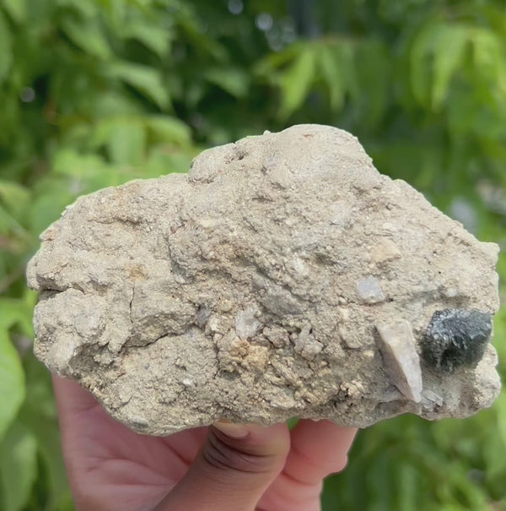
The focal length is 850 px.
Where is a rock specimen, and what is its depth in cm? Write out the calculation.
Position in the image: (267, 294)
Edge pixels: (31, 284), (497, 301)
Size in the image = √((497 − 31)² + (301 − 284)²) = 466 px
Physical size ≈ 13.5 cm
Distance = focal length × physical size / size in the image = 850 × 13.5 / 466 = 24.6 cm
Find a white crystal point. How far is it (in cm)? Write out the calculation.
Position in the image: (401, 358)
Edge pixels: (390, 323), (415, 402)
Size in the image = √((415 − 390)² + (402 − 323)²) = 83 px
Physical size ≈ 2.3 cm
Distance = focal length × physical size / size in the image = 850 × 2.3 / 83 = 23.6 cm
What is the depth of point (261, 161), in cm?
25.1
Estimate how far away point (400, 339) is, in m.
0.230
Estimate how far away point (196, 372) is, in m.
0.246
